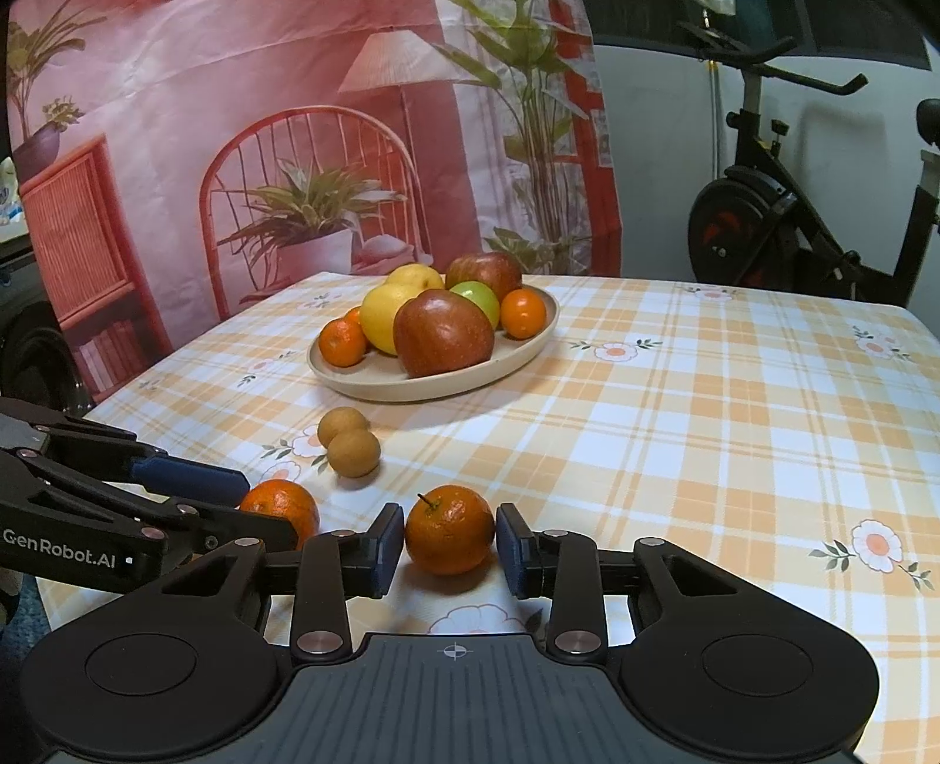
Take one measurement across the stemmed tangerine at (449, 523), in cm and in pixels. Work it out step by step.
Real size: about 3.2 cm
Opposite edges: (449, 484), (449, 576)
Size in pixels = 576 - 484 = 92 px
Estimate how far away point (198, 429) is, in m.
0.32
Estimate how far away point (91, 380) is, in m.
0.64
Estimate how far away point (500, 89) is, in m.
0.72
